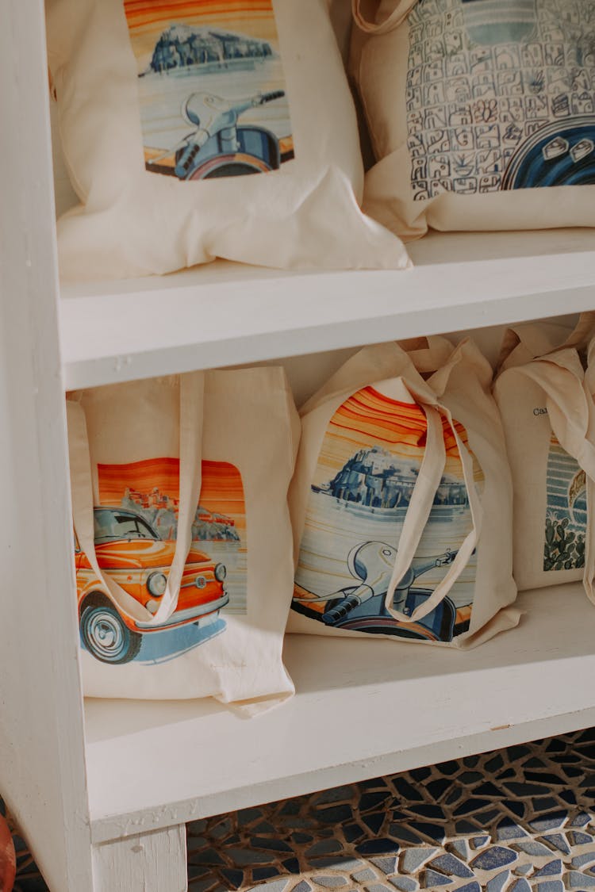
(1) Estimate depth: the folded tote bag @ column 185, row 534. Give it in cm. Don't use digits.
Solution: One hundred eighty-eight centimetres.
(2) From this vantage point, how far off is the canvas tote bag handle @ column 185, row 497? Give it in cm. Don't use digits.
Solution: One hundred eighty-eight centimetres.
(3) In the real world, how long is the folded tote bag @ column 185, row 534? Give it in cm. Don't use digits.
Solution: Thirty-seven centimetres.
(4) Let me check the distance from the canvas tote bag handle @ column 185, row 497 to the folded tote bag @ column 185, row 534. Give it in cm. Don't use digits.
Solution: Four centimetres.
